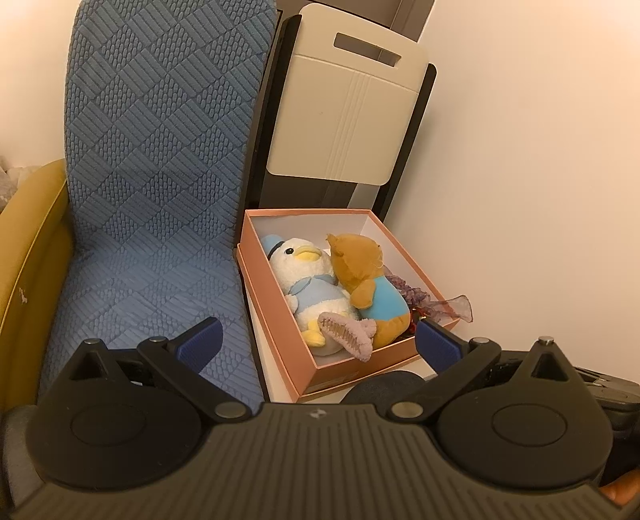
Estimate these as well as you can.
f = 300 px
Query: Range to point (167, 277)?
Result: 21.4 inches
Query: Please determine how far apart point (554, 149) and point (167, 277) are.
Result: 31.3 inches
Query: which of point (333, 302) and point (141, 389) does the camera see from farther away
Result: point (333, 302)
Query: How do point (470, 25) and point (61, 240) compare, which is closer to the camera?
Result: point (61, 240)
Query: What's the depth of point (554, 149) in this frame?
Result: 16.4 inches
Query: From the camera, how far is point (465, 48)?
Result: 21.6 inches
